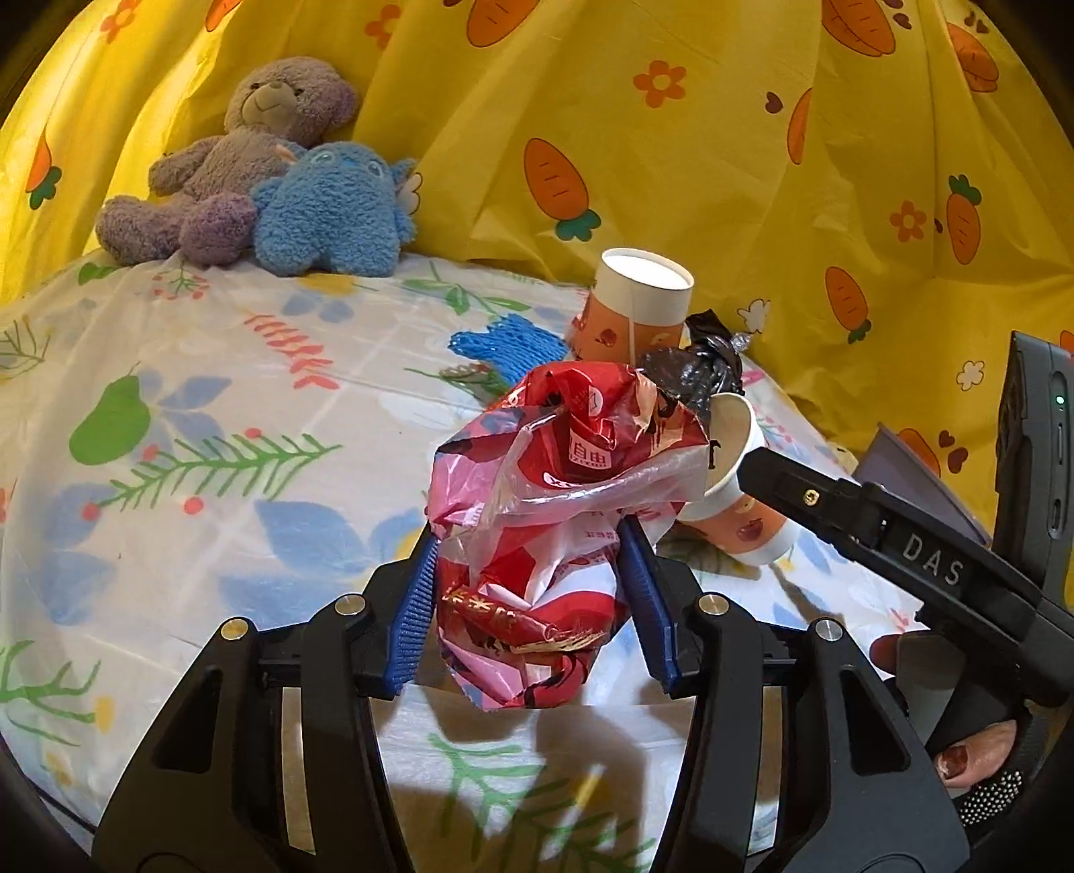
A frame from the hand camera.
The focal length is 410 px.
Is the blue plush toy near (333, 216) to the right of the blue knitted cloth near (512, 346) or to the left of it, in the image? left
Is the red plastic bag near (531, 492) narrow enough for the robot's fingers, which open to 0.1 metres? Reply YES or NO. YES
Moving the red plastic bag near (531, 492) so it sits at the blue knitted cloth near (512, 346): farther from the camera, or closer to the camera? farther
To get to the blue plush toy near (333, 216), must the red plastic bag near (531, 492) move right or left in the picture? left
